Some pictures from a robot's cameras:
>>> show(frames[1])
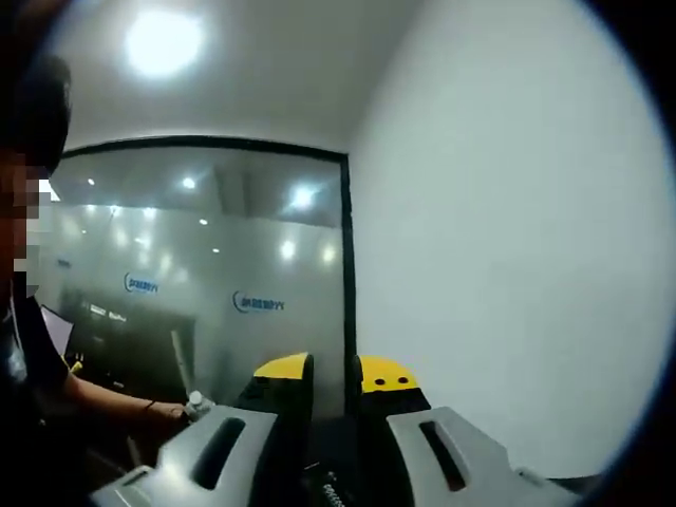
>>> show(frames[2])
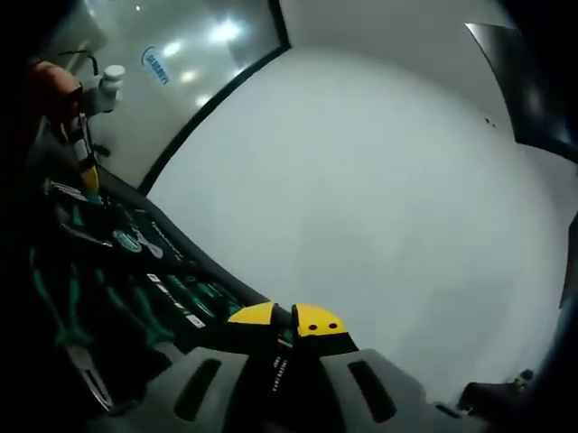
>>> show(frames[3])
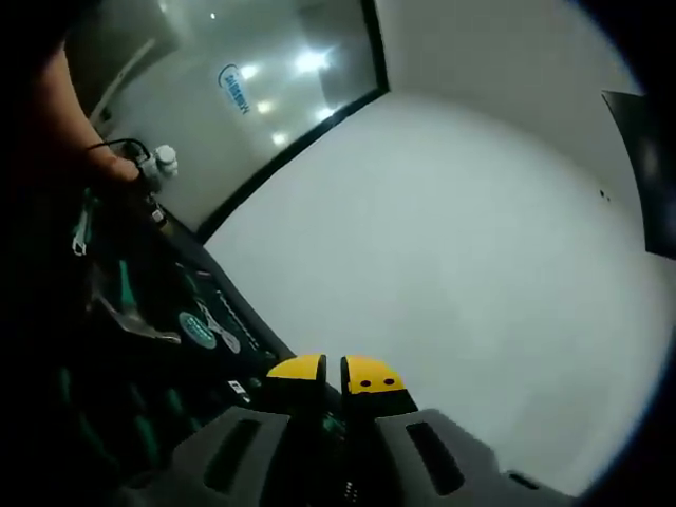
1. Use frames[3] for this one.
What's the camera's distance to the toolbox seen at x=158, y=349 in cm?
12 centimetres.
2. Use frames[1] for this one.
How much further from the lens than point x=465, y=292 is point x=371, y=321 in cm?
45 centimetres.
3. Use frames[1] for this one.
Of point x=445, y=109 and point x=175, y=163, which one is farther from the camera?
Point x=175, y=163.
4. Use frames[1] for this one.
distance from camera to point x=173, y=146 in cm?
110 centimetres.
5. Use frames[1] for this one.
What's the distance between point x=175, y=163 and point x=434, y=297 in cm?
155 centimetres.
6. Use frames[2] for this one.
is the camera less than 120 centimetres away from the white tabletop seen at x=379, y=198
Yes.
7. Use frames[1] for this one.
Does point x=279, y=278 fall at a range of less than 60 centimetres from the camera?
No.
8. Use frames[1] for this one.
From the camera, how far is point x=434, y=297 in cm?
56 centimetres.
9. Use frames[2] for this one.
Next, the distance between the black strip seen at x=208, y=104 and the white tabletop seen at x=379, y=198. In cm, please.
107 centimetres.
